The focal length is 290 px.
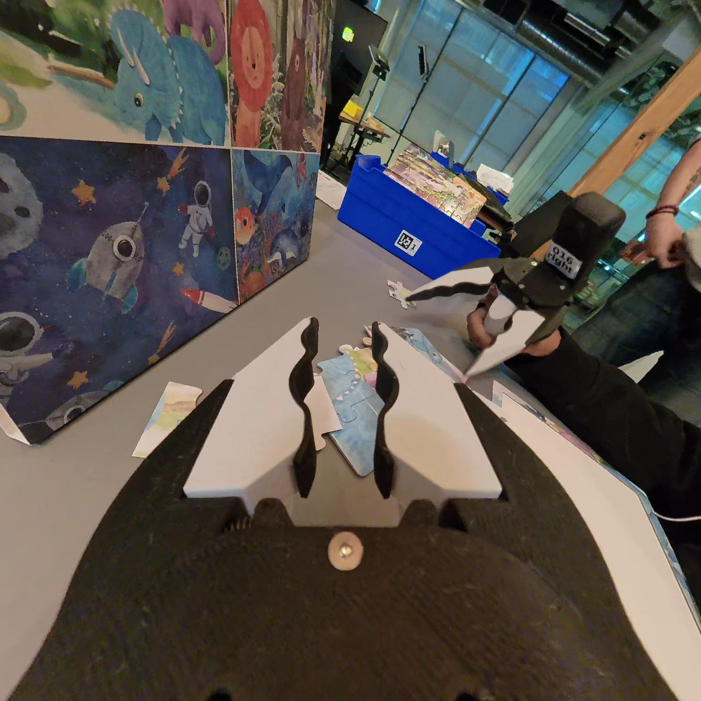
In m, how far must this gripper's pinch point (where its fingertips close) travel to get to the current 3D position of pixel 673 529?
0.441

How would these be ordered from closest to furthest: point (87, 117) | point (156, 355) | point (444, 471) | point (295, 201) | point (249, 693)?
point (249, 693), point (444, 471), point (87, 117), point (156, 355), point (295, 201)

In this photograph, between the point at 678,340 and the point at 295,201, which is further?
the point at 678,340

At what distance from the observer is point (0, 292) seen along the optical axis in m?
0.098

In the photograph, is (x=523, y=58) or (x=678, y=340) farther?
(x=523, y=58)

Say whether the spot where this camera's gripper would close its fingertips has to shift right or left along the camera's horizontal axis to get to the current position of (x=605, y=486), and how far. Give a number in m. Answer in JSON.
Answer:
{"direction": "right", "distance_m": 0.275}

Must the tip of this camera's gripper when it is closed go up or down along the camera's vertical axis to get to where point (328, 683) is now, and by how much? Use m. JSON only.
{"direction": "down", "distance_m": 0.057}

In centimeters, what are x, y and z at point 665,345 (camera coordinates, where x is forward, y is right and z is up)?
(88.0, 94.2, 1.5)

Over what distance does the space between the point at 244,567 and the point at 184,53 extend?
0.662 ft

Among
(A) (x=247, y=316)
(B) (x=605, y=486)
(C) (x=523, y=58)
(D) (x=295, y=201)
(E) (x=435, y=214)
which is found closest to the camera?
(A) (x=247, y=316)

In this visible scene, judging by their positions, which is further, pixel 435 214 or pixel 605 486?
pixel 435 214

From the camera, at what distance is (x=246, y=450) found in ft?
0.236

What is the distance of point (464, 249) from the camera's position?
49.6 cm

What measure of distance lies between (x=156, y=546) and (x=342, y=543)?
0.034 metres

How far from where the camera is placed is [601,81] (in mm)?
3977

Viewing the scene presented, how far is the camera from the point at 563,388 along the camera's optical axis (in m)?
0.371

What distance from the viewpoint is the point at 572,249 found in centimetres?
28.0

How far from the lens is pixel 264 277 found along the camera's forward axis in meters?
0.273

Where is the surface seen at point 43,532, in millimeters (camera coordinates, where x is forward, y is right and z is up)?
(110, -114, -68)

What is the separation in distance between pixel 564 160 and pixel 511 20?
79.75 inches

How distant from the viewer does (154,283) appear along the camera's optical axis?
0.157 meters

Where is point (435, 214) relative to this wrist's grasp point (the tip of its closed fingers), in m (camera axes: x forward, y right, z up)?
(0.325, 0.137, 0.206)

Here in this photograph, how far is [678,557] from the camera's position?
0.940 ft

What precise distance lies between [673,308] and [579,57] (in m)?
5.427

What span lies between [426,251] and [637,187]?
21.391 feet

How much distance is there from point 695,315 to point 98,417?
1.254 meters

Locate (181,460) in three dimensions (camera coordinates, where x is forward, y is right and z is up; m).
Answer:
(0.069, -0.040, -0.026)
